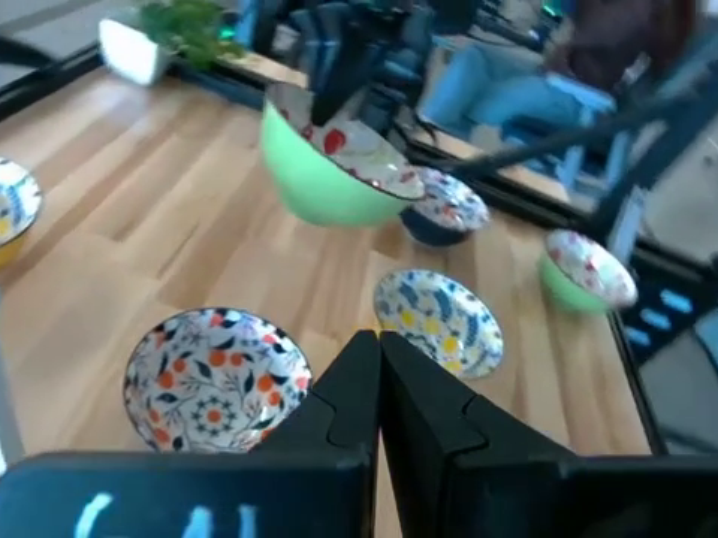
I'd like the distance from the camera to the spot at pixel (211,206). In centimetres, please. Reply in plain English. 50.4 cm.
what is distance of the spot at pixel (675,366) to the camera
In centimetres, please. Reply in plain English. 211.2 cm.
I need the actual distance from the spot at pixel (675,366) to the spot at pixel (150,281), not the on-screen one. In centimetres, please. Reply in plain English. Around 233.0 cm, point to point.
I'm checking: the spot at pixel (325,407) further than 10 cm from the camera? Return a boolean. False
